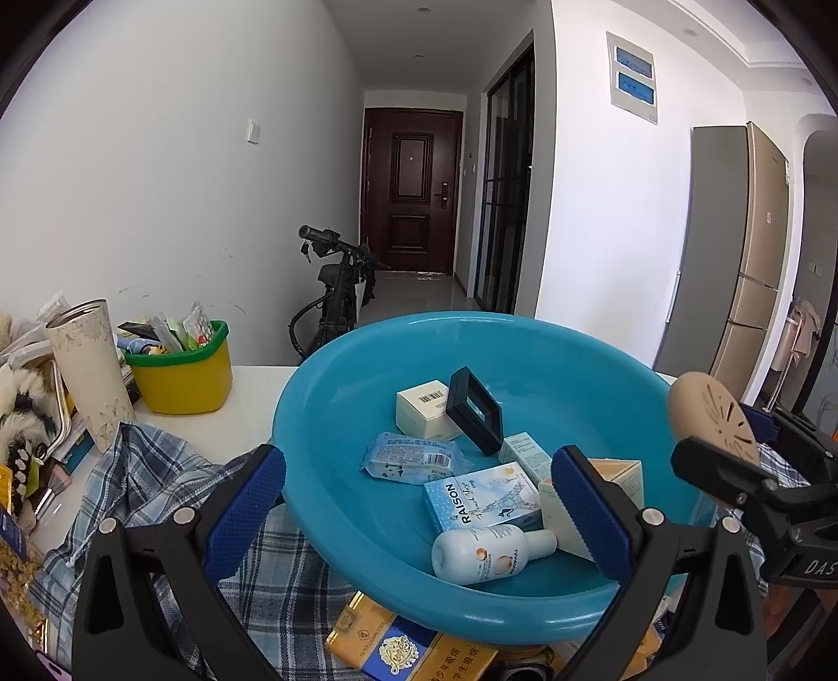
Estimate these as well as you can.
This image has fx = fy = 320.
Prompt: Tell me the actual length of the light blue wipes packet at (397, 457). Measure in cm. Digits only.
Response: 10

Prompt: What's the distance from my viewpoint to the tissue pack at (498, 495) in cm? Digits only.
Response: 23

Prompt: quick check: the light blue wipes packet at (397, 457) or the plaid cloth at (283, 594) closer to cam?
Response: plaid cloth

